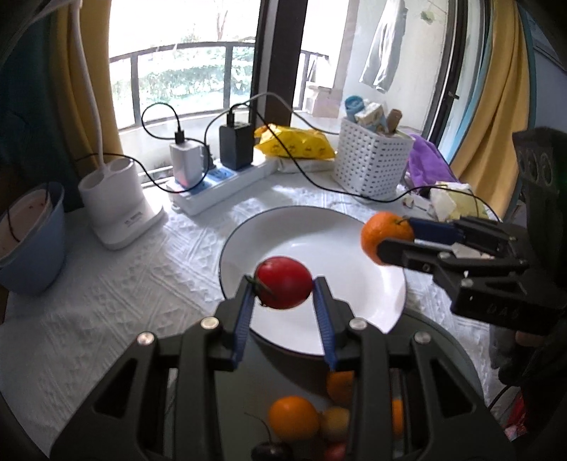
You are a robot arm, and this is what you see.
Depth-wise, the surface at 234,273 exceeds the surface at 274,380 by 4.9 cm.
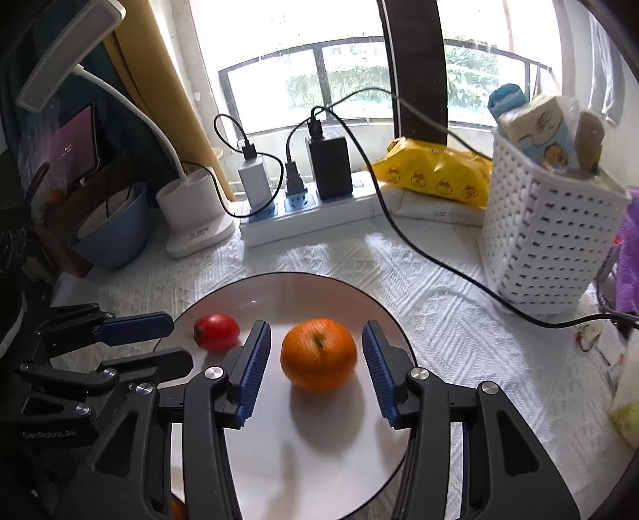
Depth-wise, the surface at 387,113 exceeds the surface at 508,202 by 131.1 cm.
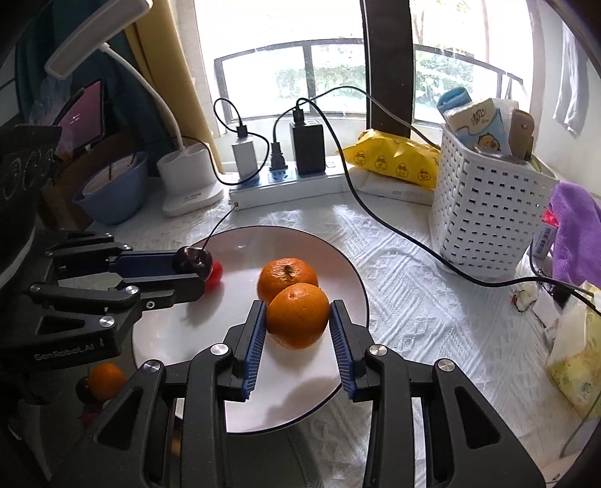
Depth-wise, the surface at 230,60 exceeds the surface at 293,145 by 105.3 cm.
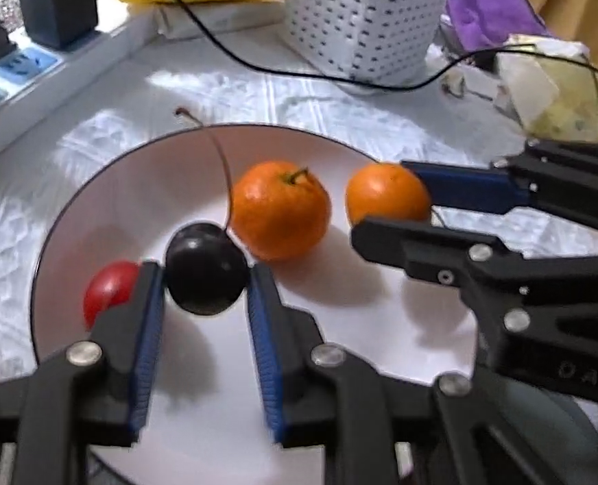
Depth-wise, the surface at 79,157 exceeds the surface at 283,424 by 12.8 cm.
